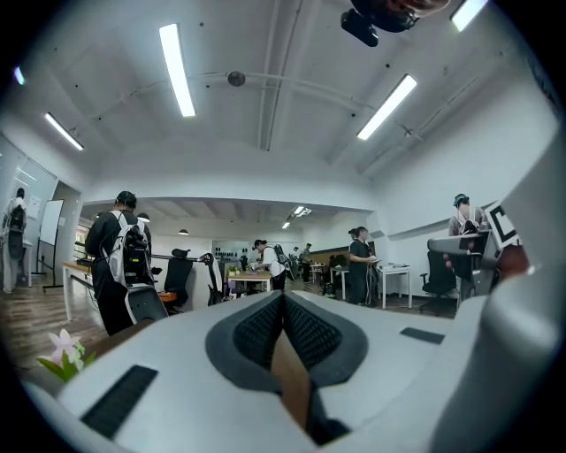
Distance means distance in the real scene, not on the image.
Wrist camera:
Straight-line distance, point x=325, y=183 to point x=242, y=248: 4.02 m.
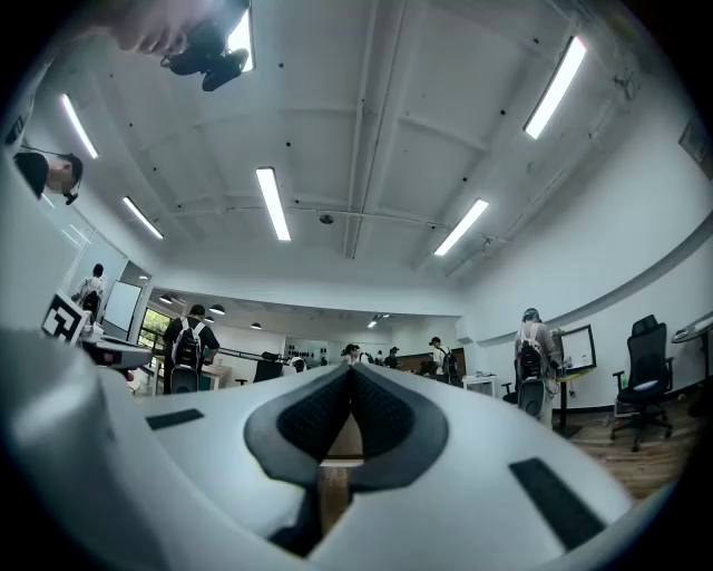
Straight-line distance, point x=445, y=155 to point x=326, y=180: 1.74 m.
